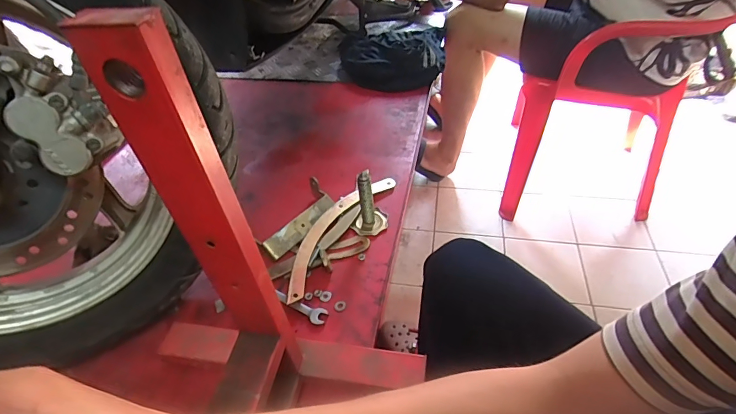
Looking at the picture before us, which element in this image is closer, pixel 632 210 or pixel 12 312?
pixel 12 312

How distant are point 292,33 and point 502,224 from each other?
883 mm

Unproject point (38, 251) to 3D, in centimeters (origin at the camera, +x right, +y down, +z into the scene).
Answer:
(-31.1, 4.2, 38.5)

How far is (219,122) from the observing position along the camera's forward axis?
17.72 inches

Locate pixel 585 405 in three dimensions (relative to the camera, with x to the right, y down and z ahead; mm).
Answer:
(150, 136, 281)

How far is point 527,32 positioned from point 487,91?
0.511 meters

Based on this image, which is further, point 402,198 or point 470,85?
point 470,85

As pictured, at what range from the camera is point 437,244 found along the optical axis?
3.974 ft

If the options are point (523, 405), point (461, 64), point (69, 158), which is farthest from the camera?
point (461, 64)

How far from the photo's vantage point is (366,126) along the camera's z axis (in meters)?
0.786

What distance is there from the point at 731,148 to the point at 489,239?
44.42 inches

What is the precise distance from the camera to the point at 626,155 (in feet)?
4.789

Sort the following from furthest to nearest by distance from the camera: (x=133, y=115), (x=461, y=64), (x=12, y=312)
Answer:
(x=461, y=64) → (x=12, y=312) → (x=133, y=115)

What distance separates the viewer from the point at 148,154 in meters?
0.225

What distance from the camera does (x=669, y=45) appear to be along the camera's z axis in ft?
2.906

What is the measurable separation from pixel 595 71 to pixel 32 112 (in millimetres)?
1045

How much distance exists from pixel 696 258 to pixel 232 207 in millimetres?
1285

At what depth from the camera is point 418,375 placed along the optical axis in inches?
16.20

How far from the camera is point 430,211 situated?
1301mm

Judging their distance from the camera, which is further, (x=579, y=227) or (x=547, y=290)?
(x=579, y=227)

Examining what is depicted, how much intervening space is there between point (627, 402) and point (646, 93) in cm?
97.2

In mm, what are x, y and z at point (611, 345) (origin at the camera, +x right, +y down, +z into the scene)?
(171, 97, 286)

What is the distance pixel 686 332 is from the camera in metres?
0.257
